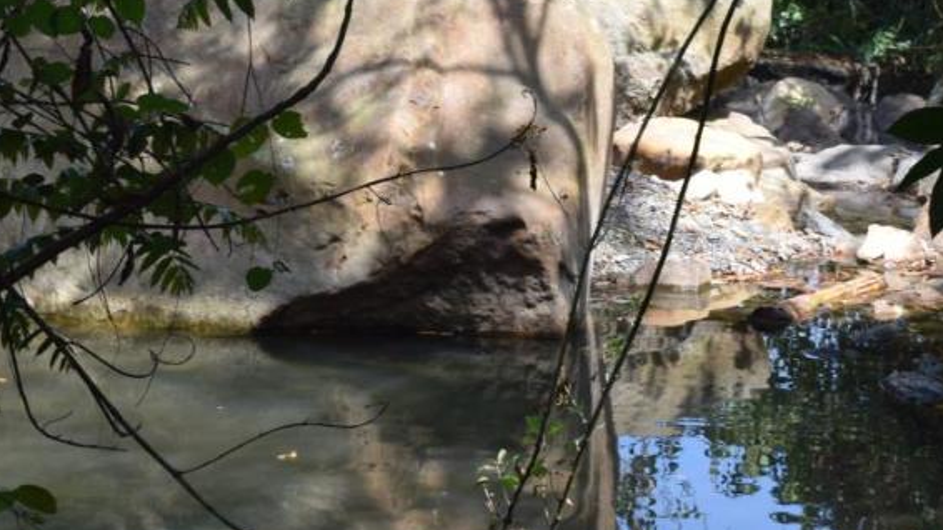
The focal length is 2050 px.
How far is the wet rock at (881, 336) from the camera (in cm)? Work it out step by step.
Edge pixels: (841, 337), (912, 336)
Physical span ≈ 33.6 cm
Span in the image = √((912 - 841)² + (337 - 336)²) = 71 px
Distance from the camera = focal length × physical span / span in the image = 2050 × 33.6 / 71 = 970.1 cm
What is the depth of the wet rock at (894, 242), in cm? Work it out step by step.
Edge pixels: (859, 242), (924, 250)
Physical span ≈ 38.1 cm
Span in the image = √((924 - 859)² + (250 - 242)²) = 65 px
Distance from the camera = focal length × physical span / span in the image = 2050 × 38.1 / 65 = 1201.6 cm
